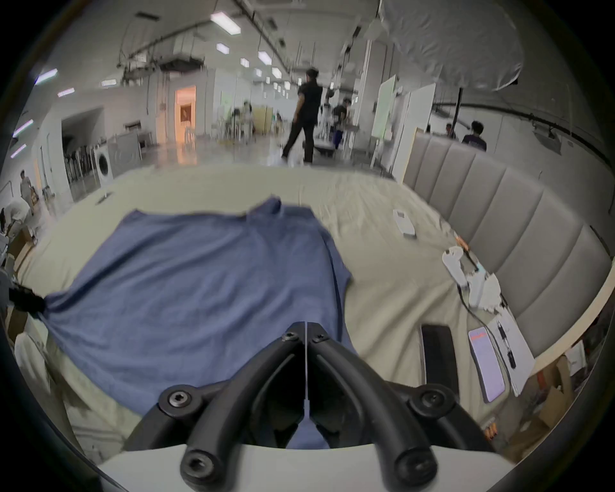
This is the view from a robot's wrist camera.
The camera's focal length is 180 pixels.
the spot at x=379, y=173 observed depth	3245mm
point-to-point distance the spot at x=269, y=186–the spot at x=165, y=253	446mm
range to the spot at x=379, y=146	3483mm
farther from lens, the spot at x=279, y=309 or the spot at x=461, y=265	the spot at x=461, y=265
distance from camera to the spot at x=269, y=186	654mm
